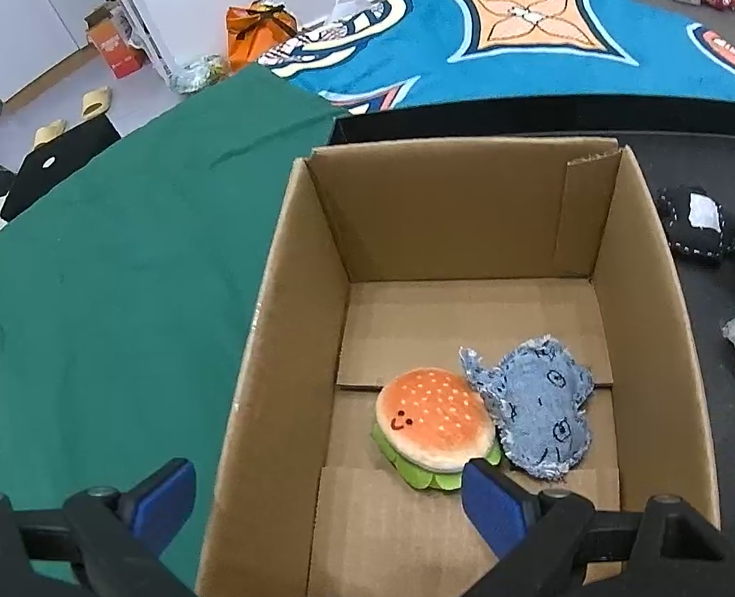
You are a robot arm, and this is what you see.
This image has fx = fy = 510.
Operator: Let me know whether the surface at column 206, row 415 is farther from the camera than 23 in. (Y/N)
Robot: N
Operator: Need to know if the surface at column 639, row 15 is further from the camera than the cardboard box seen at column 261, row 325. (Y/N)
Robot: Y
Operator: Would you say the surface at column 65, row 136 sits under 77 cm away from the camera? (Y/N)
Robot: N
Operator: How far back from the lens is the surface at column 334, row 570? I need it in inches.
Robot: It's roughly 7.9 in from the lens.
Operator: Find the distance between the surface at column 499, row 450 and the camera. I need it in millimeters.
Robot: Maybe 209 mm.
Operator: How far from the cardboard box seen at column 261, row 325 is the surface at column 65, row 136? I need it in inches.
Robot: roughly 48.3 in
